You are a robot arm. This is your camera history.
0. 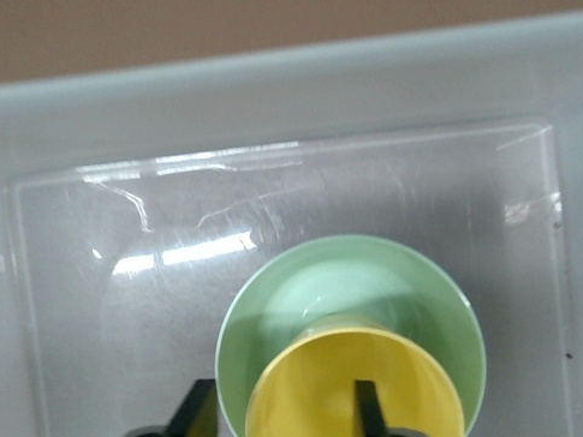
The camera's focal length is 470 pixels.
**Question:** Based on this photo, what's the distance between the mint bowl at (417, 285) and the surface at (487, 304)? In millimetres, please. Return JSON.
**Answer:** {"estimate_mm": 45}

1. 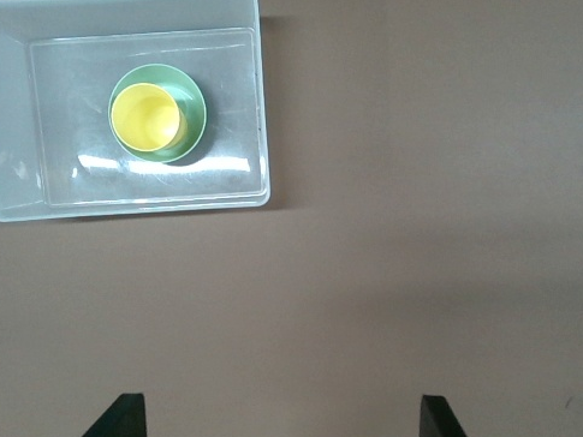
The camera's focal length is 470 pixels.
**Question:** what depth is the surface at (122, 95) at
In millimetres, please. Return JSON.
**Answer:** {"estimate_mm": 542}

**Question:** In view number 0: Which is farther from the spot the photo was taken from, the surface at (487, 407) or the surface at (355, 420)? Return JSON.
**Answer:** {"estimate": "surface at (487, 407)"}

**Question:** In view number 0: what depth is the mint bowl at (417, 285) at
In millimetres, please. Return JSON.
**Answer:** {"estimate_mm": 231}

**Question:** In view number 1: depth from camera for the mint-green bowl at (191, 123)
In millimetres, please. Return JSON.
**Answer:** {"estimate_mm": 579}

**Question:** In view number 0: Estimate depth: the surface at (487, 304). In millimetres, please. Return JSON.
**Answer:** {"estimate_mm": 243}

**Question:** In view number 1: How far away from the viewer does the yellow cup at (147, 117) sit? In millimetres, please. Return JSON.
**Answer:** {"estimate_mm": 571}

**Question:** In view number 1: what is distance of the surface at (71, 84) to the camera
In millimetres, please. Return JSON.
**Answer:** {"estimate_mm": 629}

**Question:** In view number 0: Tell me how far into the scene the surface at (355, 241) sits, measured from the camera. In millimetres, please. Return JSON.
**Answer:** {"estimate_mm": 233}

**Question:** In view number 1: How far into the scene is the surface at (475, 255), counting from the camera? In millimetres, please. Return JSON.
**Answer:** {"estimate_mm": 626}

